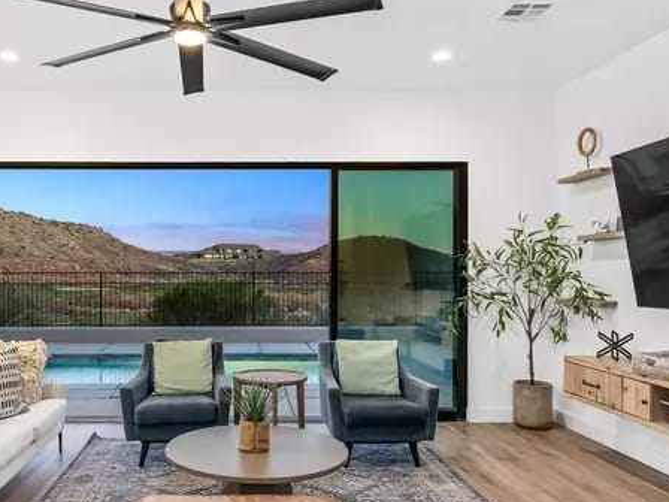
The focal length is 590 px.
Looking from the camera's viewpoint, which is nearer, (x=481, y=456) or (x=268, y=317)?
(x=481, y=456)

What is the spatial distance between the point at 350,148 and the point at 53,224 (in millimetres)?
7942

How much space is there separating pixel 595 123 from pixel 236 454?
407cm

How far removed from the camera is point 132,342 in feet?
32.7

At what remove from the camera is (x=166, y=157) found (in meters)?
5.28

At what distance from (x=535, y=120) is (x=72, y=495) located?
4980 millimetres

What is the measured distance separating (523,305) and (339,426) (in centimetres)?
237

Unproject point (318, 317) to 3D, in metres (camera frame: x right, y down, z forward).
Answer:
(-0.32, 1.21, 10.68)

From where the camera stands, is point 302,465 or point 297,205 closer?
point 302,465

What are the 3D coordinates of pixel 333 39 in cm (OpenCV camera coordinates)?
(-3, -148, 433)

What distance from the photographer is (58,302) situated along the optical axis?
1022 centimetres

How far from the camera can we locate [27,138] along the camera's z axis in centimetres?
507

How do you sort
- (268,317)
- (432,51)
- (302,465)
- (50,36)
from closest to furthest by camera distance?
(302,465) → (50,36) → (432,51) → (268,317)

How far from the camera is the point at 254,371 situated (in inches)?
180

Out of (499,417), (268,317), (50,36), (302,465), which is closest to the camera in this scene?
(302,465)

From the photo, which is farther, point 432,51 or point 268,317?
point 268,317

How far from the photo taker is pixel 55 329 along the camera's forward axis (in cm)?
1011

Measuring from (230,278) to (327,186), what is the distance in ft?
17.7

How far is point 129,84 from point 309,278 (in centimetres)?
611

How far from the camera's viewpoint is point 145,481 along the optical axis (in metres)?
3.61

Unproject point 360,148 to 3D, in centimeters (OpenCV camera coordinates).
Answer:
(20, -92, 560)

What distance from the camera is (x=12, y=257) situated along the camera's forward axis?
35.9ft

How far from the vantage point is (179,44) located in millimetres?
2828
